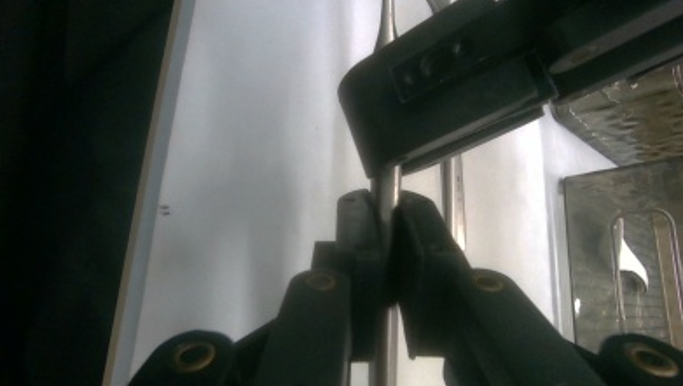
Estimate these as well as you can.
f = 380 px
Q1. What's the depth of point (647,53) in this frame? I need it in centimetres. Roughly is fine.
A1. Roughly 8 cm.

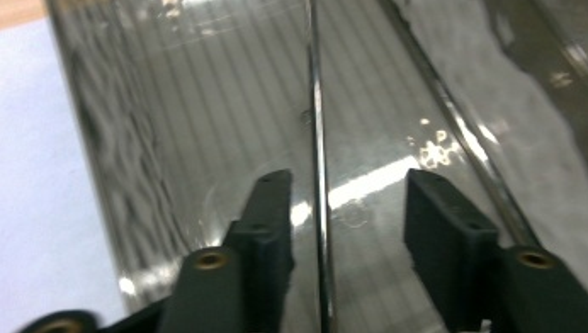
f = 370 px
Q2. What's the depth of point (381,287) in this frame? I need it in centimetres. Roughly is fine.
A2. Roughly 16 cm.

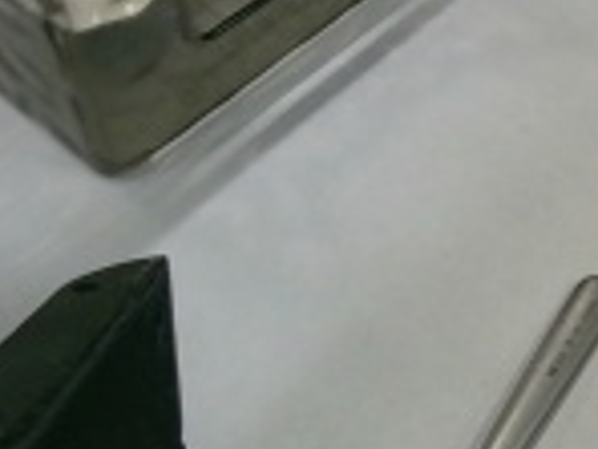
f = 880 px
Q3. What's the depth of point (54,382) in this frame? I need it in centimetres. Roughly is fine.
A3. Roughly 7 cm.

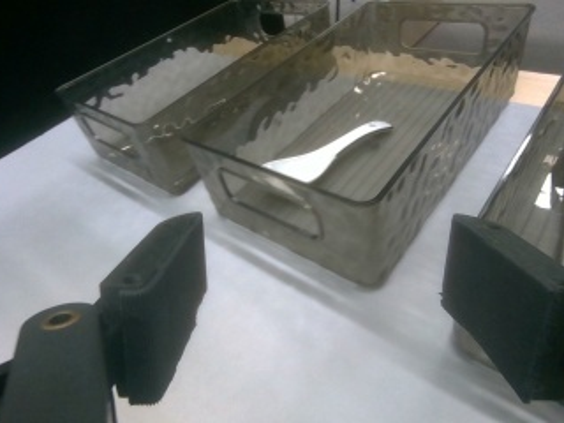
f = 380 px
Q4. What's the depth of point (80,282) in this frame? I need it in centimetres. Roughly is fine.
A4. Roughly 29 cm.

